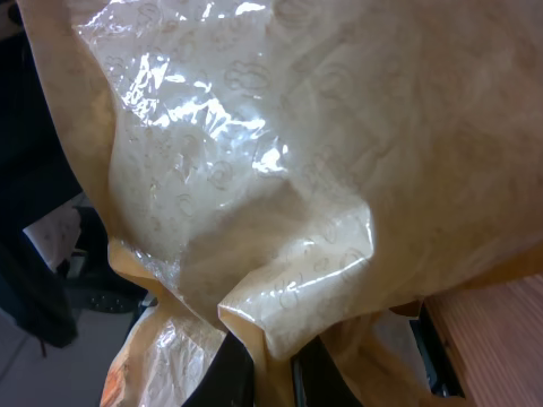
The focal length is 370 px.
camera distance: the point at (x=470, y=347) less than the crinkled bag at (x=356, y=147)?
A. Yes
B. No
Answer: B
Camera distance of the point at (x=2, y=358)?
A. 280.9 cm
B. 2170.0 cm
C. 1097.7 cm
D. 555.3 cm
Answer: A
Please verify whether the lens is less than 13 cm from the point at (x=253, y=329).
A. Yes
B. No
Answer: A
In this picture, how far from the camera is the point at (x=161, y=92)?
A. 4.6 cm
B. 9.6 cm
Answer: B
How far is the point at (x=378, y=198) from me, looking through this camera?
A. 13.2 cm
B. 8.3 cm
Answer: B
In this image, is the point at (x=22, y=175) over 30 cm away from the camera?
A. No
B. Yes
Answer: A
